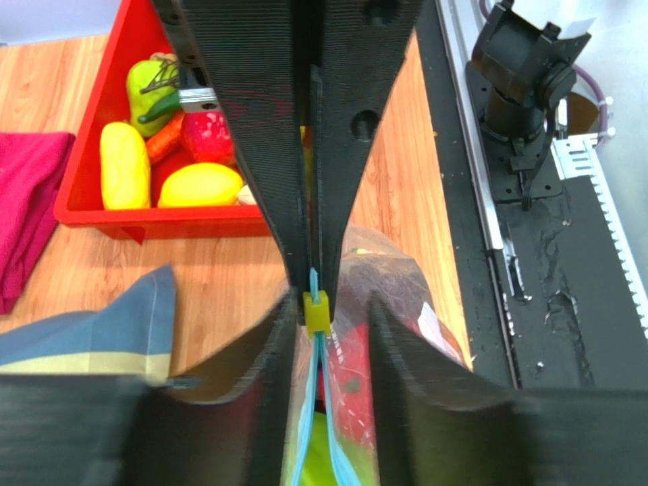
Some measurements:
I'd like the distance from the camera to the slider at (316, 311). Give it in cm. 14.8 cm
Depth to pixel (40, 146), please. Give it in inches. 20.6 in
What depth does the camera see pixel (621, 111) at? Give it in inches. 19.1 in
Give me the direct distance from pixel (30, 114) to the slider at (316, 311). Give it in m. 0.640 m
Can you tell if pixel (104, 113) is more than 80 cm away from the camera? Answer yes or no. no
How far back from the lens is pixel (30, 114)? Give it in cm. 60.6 cm
